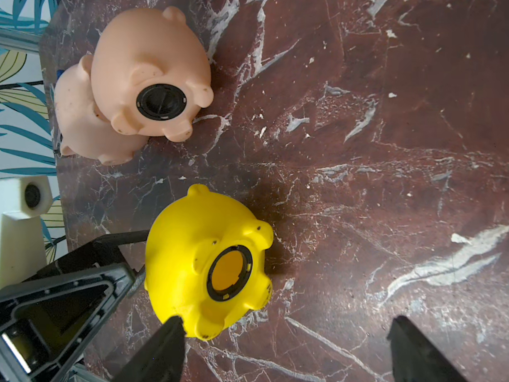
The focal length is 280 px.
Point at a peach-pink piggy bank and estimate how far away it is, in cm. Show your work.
Location: (149, 75)
Edge pixels: (91, 78), (210, 72)
Apparent span = √((210 − 91)² + (78 − 72)²) = 119 px
True span ≈ 10.5 cm
Distance = focal length × true span / apparent span = 280 × 10.5 / 119 = 24.7 cm
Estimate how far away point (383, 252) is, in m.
0.214
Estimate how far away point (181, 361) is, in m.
0.095
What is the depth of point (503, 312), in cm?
17.3
